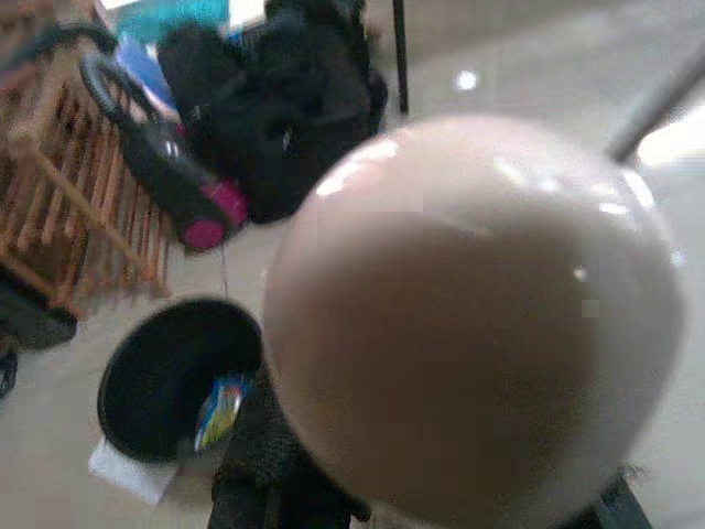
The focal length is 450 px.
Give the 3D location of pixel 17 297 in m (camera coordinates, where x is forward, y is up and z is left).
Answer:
(0.872, -0.068, 0.663)

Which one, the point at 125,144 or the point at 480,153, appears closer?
the point at 480,153

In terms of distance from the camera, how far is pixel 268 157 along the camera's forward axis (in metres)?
0.913

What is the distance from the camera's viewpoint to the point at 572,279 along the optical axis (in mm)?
48

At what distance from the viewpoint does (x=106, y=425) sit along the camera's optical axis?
60.5cm

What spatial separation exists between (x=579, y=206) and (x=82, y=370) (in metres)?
1.105

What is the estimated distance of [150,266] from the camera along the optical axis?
954mm

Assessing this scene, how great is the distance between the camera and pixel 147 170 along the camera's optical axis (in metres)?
0.921

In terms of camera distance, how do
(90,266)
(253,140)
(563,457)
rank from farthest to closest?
(90,266) > (253,140) > (563,457)

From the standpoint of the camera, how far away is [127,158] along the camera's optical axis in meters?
0.917

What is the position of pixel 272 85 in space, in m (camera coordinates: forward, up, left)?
(0.928, 0.362, 0.175)

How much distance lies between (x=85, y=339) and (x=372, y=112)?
0.820 metres

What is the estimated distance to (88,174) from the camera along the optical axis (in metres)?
0.936

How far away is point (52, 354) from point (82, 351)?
7.1cm

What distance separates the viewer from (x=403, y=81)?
1.180 m

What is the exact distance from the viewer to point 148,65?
99.6 cm

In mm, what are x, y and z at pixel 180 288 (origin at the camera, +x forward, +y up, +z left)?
(1033, -60, 406)

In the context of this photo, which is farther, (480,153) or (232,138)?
(232,138)

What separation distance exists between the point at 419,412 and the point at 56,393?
43.45 inches

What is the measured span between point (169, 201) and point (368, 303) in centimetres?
100.7

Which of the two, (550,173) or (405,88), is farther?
(405,88)

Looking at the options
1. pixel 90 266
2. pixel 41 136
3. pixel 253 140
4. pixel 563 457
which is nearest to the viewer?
pixel 563 457
